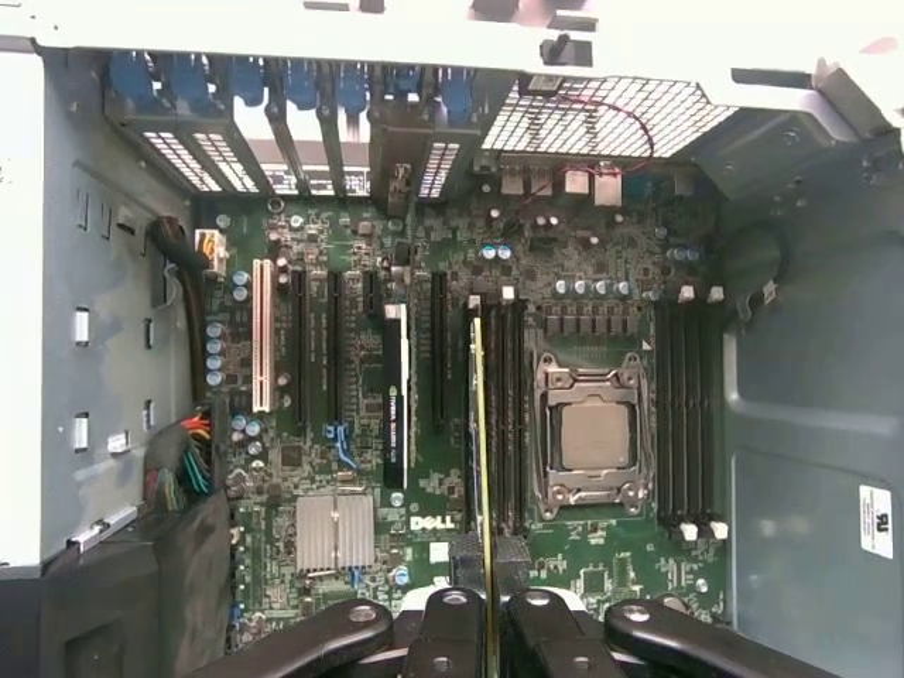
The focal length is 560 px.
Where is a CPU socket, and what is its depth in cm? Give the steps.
Location: (595, 451)
Edge pixels: (588, 369), (596, 503)
Size in the image = sqrt((596 - 588)^2 + (503 - 369)^2) = 134 px
Real size ≈ 8.3 cm
Depth = focal length * real size / size in the image = 560 * 8.3 / 134 = 34.7 cm
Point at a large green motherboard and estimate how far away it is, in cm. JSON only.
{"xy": [588, 269], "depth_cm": 35.3}
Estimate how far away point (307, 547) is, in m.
0.317
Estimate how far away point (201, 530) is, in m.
0.254
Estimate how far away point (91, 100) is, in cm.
20.6
